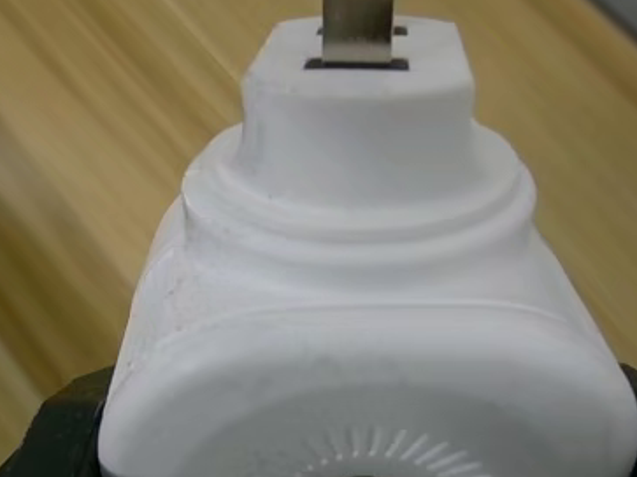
range to the heater seen at (364, 444) - 0.067 m
3D distance between the surface at (513, 216) and the heater seen at (364, 444) - 0.028 m
nearer to lens (the surface at (135, 158) / the surface at (513, 216)) - the surface at (513, 216)
more distant of the surface at (300, 142) / the surface at (74, 104) - the surface at (74, 104)
estimated 3D distance, the surface at (135, 158) to the surface at (300, 142) - 0.147 m
